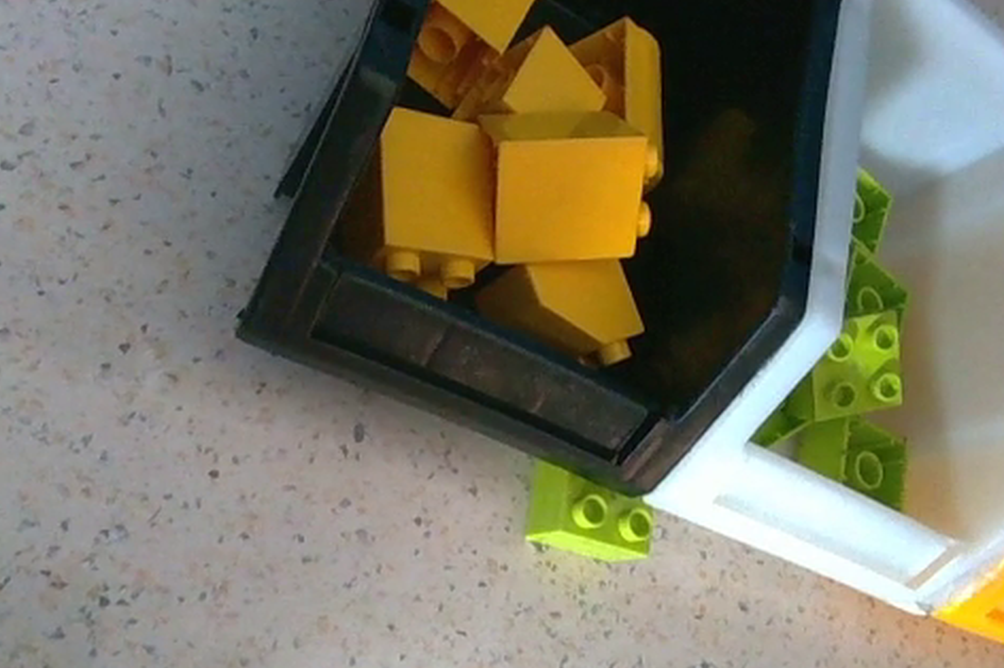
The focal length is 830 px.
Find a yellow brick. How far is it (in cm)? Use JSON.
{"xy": [571, 167], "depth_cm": 21.3}
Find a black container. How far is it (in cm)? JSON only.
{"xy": [741, 11], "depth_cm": 25.7}
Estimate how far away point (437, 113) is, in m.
0.251
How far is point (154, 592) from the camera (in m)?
0.199
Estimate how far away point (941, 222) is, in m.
0.315
